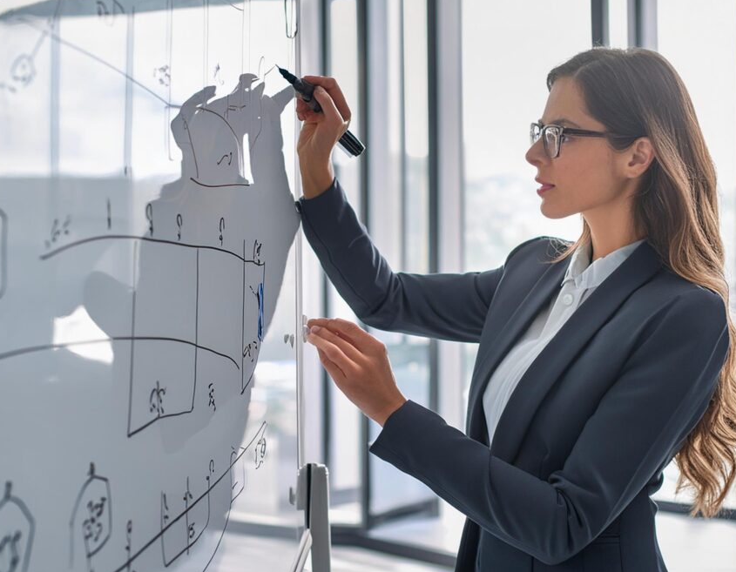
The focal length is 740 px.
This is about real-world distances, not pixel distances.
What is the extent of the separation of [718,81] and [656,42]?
30 cm

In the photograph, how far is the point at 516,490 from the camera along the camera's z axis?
0.96m

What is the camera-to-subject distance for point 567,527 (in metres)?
0.94

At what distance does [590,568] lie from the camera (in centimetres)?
104

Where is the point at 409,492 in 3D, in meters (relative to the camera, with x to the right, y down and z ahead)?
(0.18, 0.88, 3.21)

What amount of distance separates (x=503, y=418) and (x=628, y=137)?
462 mm

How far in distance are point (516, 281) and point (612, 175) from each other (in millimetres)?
267

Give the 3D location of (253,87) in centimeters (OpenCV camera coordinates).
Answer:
(-14, -25, 93)

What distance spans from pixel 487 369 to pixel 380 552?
6.81 ft

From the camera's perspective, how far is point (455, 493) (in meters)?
0.98

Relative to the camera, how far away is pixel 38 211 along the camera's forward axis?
1.56 feet

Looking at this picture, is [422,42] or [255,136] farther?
[422,42]

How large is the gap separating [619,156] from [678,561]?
2.05 metres

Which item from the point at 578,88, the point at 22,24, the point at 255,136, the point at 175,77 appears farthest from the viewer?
the point at 578,88

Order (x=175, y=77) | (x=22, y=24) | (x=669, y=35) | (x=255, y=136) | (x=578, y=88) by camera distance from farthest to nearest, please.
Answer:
1. (x=669, y=35)
2. (x=578, y=88)
3. (x=255, y=136)
4. (x=175, y=77)
5. (x=22, y=24)

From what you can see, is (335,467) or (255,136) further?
(335,467)

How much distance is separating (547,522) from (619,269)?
15.3 inches

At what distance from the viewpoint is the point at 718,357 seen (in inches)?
39.7

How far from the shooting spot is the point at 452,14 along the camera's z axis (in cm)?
310

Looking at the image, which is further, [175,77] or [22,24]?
[175,77]

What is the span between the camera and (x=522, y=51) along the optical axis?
3.08 metres

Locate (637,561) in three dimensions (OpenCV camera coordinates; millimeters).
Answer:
(377, 386, 1049)

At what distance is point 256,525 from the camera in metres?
0.92
